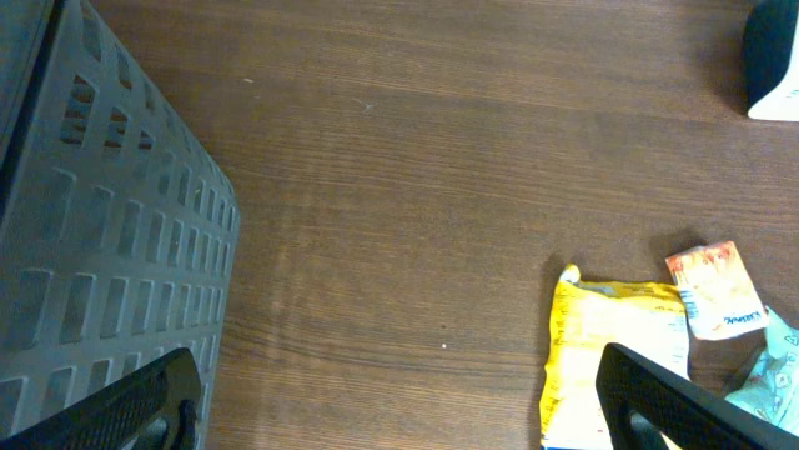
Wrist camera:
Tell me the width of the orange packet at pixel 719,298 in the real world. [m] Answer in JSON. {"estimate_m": 0.056}
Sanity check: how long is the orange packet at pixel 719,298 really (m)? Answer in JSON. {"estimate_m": 0.079}
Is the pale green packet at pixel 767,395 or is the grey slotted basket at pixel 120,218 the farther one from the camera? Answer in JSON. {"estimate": "pale green packet"}
